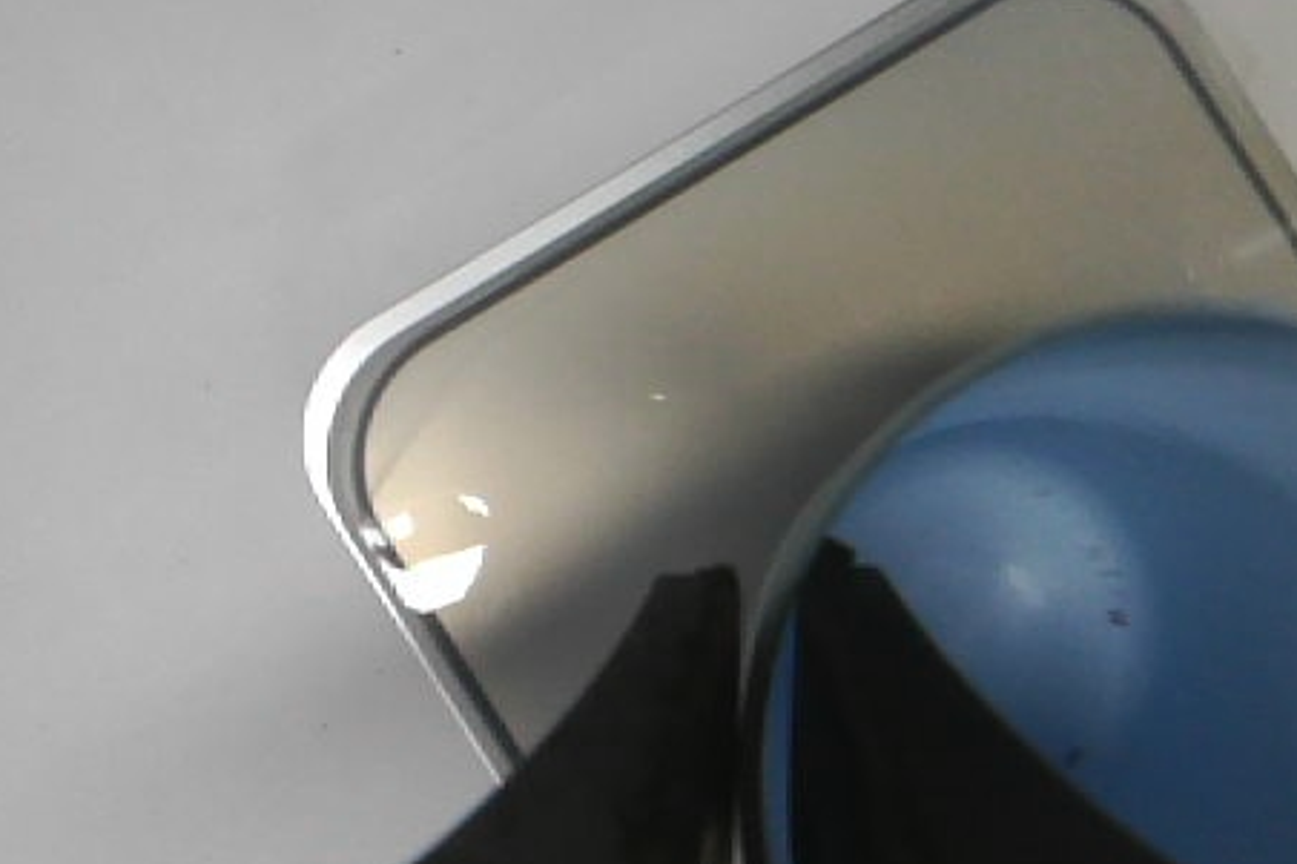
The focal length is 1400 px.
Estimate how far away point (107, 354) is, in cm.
21.8
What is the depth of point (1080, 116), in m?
0.200
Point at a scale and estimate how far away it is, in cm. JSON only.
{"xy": [621, 400], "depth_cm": 19.1}
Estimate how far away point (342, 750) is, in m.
0.219
